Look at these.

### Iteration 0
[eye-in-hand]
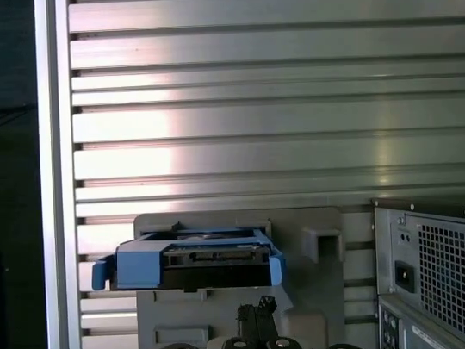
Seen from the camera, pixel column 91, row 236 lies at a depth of 361 mm.
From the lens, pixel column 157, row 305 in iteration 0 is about 347 mm away.
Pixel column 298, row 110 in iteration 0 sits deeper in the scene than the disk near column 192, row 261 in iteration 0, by 159 mm.

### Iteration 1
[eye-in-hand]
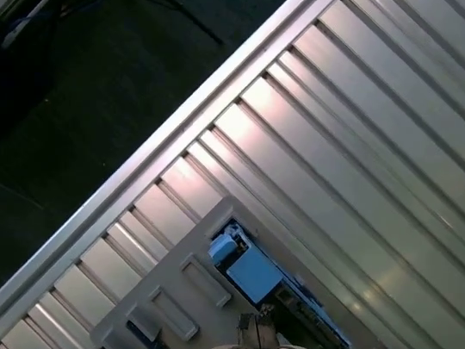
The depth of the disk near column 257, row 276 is 195 mm.
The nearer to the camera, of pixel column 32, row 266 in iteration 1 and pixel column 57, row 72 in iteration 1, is pixel column 32, row 266 in iteration 1.
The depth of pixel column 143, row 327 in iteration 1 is 318 mm.
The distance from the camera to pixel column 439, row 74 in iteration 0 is 368 mm.
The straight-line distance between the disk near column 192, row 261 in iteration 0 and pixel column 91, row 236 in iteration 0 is 200 mm.
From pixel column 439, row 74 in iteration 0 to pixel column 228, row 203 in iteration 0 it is 268 mm.
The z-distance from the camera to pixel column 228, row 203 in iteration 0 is 362 mm.
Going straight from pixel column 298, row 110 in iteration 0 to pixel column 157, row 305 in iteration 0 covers 252 mm.
